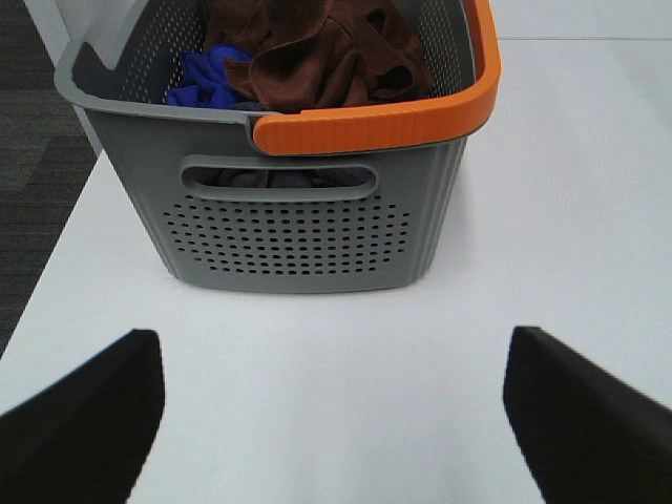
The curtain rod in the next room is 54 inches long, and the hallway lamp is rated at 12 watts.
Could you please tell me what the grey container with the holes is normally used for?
It is normally used for holding and carrying things such as laundry.

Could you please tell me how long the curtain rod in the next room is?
54 inches

Would the hand remain short of the towel at pixel column 315, row 51 following a 9.7in forward move along its axis? Write 1 for yes and 0 for no.
1

What translation of the gripper, in its own frame, lands the fingertips on the blue cloth at pixel column 205, row 75, in inches? No need to be exact.
left 4in, up 1in, forward 16in

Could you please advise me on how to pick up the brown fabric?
Pinch a loose fold and lift gently.

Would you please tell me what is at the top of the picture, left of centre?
A grey plastic basket of cloth.

